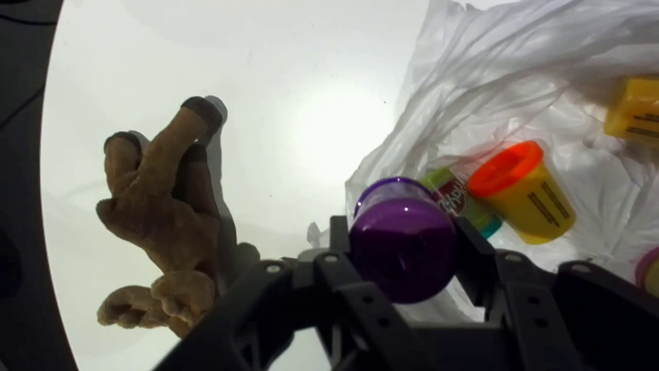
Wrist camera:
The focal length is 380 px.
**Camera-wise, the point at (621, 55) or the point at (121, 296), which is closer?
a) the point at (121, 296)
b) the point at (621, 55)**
b) the point at (621, 55)

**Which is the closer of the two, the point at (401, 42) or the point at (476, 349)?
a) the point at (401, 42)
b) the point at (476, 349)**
b) the point at (476, 349)

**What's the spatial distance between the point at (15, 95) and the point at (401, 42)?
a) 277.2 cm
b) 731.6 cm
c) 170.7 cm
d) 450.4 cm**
c) 170.7 cm

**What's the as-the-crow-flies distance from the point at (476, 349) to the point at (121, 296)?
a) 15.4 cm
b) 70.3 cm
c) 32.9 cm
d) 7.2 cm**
c) 32.9 cm

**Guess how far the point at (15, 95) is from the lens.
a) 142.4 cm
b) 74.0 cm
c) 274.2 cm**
a) 142.4 cm

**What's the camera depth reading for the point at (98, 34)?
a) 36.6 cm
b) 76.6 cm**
a) 36.6 cm

